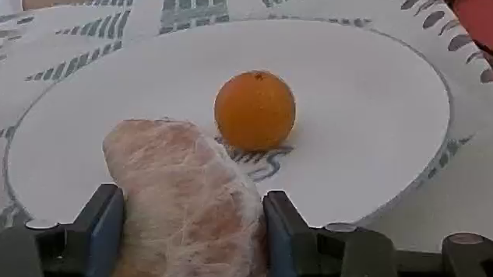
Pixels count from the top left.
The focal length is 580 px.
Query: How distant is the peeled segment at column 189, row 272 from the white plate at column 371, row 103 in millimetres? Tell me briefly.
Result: Just about 188 mm.
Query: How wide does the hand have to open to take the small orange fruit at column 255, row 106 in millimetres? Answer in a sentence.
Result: It measures about 40 mm.
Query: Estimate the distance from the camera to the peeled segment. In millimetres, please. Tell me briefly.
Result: About 115 mm.
